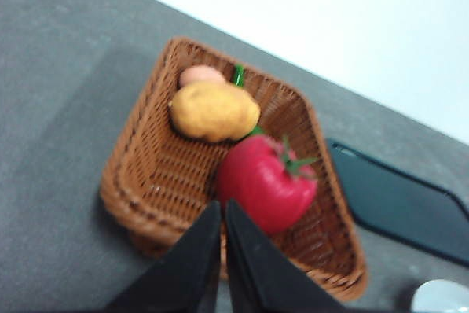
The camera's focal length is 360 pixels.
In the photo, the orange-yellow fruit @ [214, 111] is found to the left of the gripper.
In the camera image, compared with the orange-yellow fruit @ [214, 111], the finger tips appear lower.
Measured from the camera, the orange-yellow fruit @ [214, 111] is 13 inches away.
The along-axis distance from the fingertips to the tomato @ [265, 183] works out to 5 inches.
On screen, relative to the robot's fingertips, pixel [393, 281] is lower.
